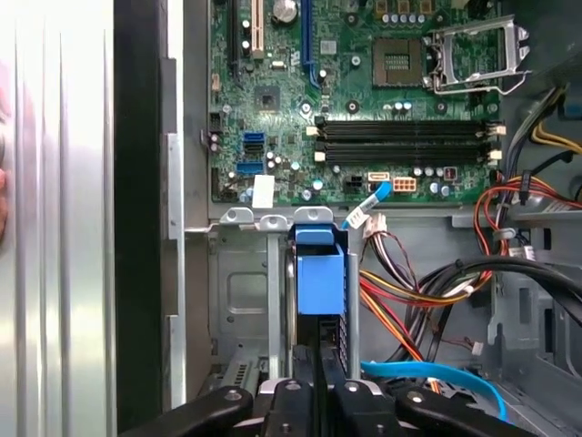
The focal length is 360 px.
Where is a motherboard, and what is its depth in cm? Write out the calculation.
Pixel: (326, 105)
Edges: (210, 102), (498, 102)
Size in the image = 498 - 210 = 288 px
True size ≈ 24.3 cm
Depth = focal length * true size / size in the image = 360 * 24.3 / 288 = 30.4 cm
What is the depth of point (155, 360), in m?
0.145
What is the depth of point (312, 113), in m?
0.302
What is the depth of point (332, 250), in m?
0.168
